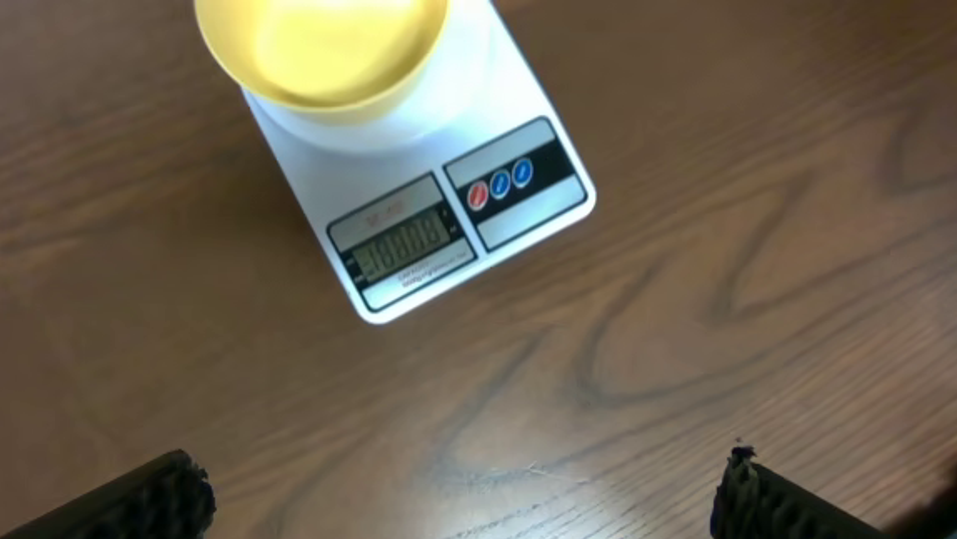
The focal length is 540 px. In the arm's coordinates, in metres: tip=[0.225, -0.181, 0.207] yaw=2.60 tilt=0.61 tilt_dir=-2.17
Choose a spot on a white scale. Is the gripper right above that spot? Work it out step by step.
White scale: at (439, 186)
Going straight down, the gripper lands at: (450, 416)
Gap right in the picture ~ -0.008 m
Gap up in the picture ~ 0.127 m
Picture right, in the arm's axes = (cos(yaw), sin(yaw)) = (cos(2.60), sin(2.60)) = (-0.857, 0.516)
Picture up, in the arm's axes = (-sin(yaw), cos(yaw)) = (-0.516, -0.857)
Move = gap right * picture right + gap up * picture up = -0.008 * (-0.857, 0.516) + 0.127 * (-0.516, -0.857) = (-0.059, -0.113) m
Goal = tip + move = (0.225, -0.181) + (-0.059, -0.113) = (0.166, -0.294) m
Distance to move = sqrt((-0.059)**2 + (-0.113)**2) = 0.127 m
Lined up (within 0.02 m)? 0.127 >= 0.02, so no
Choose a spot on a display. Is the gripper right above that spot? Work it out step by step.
Display: at (417, 236)
Going straight down, the gripper lands at: (450, 416)
Gap right in the picture ~ -0.020 m
Gap up in the picture ~ 0.099 m
Picture right, in the arm's axes = (cos(yaw), sin(yaw)) = (cos(2.60), sin(2.60)) = (-0.857, 0.516)
Picture up, in the arm's axes = (-sin(yaw), cos(yaw)) = (-0.516, -0.857)
Move = gap right * picture right + gap up * picture up = -0.020 * (-0.857, 0.516) + 0.099 * (-0.516, -0.857) = (-0.034, -0.095) m
Goal = tip + move = (0.225, -0.181) + (-0.034, -0.095) = (0.191, -0.276) m
Distance to move = sqrt((-0.034)**2 + (-0.095)**2) = 0.101 m
Lined up (within 0.02 m)? 0.101 >= 0.02, so no
